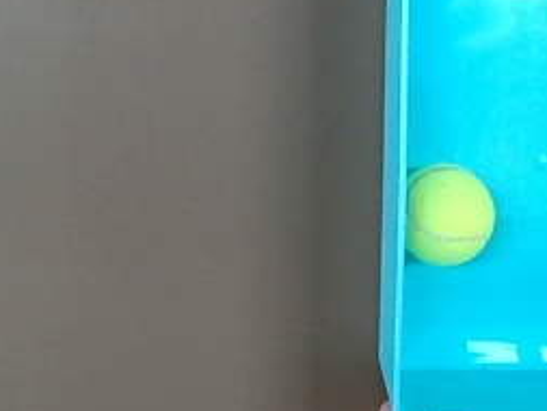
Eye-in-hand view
Suppose the image were accidentally flipped left-to-right. On which side of centre would the tennis ball then be, left or right?
(1) left
(2) right

(1)

Within the frame, could more equal-width items be lined up side by side to the left of the tennis ball than to its right?
(1) yes
(2) no

(1)

